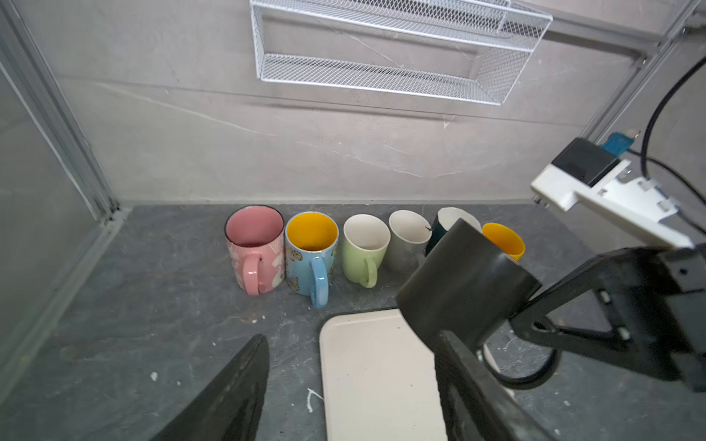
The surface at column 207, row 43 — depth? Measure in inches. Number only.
16.3
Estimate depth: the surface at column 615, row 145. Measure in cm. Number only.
18.1
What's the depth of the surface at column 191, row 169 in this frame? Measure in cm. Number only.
53.9
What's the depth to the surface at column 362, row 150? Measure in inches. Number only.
23.3
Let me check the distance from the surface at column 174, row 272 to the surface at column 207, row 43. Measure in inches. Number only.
14.6
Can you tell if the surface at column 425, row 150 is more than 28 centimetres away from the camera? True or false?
true
